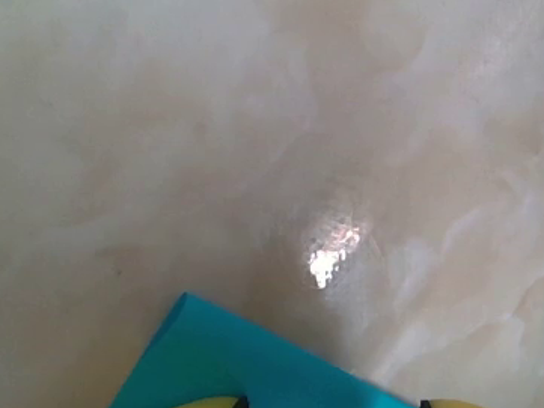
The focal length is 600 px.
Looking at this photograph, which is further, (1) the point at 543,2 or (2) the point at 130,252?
(1) the point at 543,2

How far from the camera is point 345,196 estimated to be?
0.310ft

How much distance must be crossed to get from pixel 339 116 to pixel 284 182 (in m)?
0.01

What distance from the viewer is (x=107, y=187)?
0.262 feet

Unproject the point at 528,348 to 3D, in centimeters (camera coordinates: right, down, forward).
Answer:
(5.3, 3.0, 11.9)

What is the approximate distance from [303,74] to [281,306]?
0.04 meters

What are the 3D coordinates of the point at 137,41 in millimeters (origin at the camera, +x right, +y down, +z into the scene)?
(-17, -21, 78)

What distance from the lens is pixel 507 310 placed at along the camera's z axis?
0.11 metres

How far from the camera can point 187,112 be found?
0.269ft

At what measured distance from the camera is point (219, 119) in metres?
0.08

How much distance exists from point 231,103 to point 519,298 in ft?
0.23

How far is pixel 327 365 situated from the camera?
0.10 meters

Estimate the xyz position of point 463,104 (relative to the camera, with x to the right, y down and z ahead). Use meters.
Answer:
(0.033, -0.017, 0.100)

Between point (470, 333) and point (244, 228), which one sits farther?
point (470, 333)

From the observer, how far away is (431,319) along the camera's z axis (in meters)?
0.11

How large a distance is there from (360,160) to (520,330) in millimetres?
54

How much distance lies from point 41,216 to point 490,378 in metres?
0.09

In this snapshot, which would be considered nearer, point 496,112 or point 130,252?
point 130,252

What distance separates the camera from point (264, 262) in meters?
0.09

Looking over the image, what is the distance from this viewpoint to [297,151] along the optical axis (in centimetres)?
9.0
